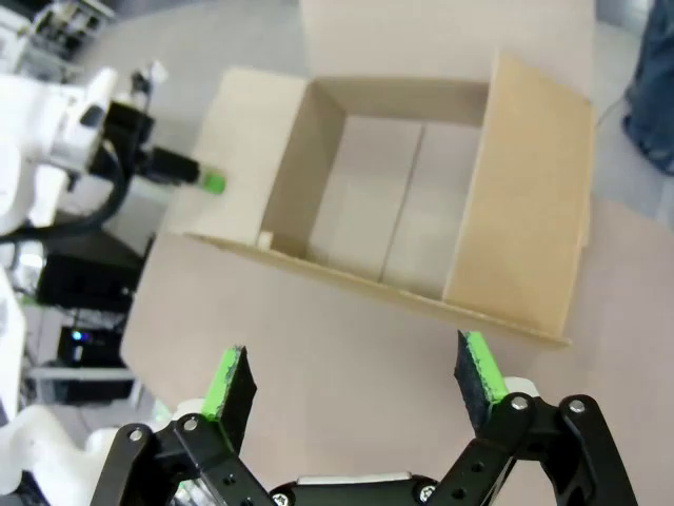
closer to camera (the box at pixel (421, 211) vs the surface at (585, 253)) = surface at (585, 253)
the surface at (321, 318) ↔ the box at pixel (421, 211) distance (centimeters) = 20
more remote of the surface at (433, 108) and the surface at (321, 318) = surface at (321, 318)
range to the surface at (59, 265) (centimeters) = 129
the surface at (490, 311) depth from viewpoint (centimeters) = 30
